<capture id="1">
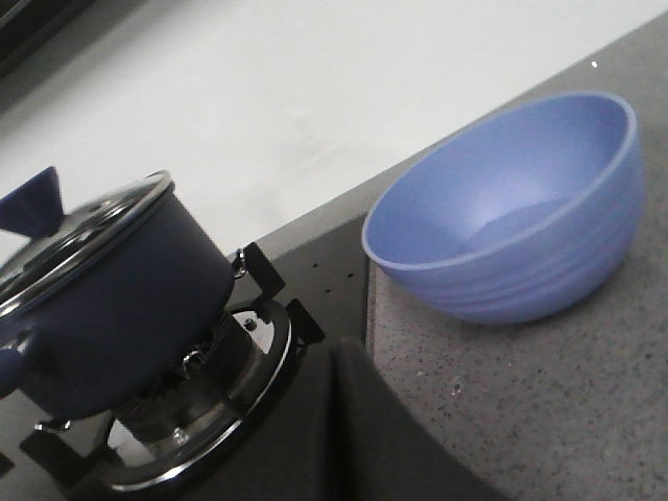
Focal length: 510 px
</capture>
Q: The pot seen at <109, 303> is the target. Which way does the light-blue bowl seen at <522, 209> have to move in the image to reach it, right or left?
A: left
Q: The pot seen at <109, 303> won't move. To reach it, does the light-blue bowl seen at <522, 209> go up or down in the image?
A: down
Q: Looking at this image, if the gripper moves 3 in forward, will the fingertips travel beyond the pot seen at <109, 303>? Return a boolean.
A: False
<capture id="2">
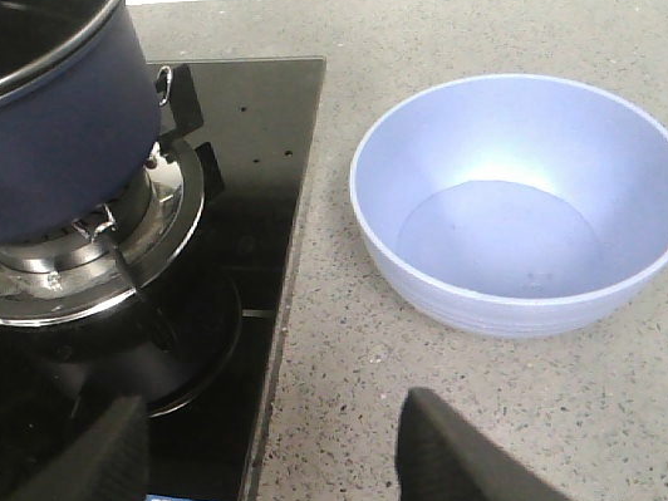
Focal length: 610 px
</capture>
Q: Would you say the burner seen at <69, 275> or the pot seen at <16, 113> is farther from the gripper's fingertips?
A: burner
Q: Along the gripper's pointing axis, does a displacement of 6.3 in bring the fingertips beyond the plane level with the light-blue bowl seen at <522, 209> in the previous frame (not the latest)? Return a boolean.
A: False
